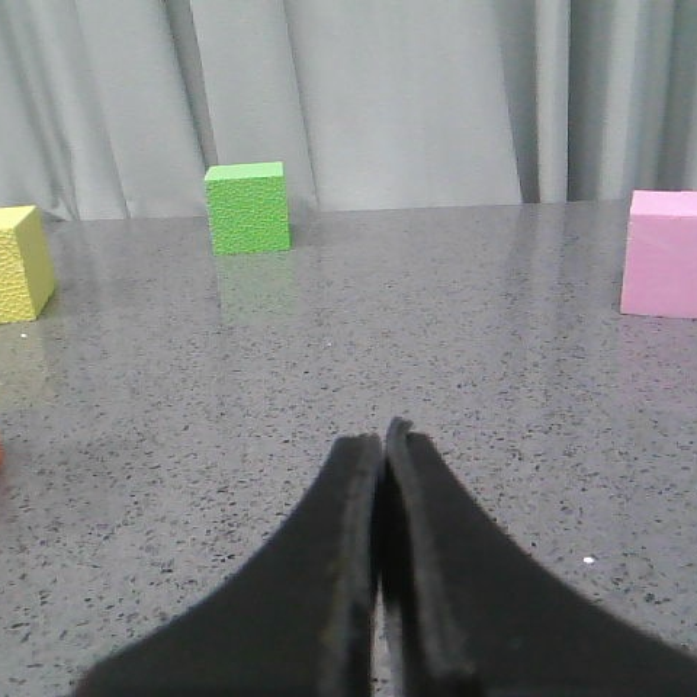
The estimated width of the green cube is 5.9 cm.
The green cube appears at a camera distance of 55.5 cm.
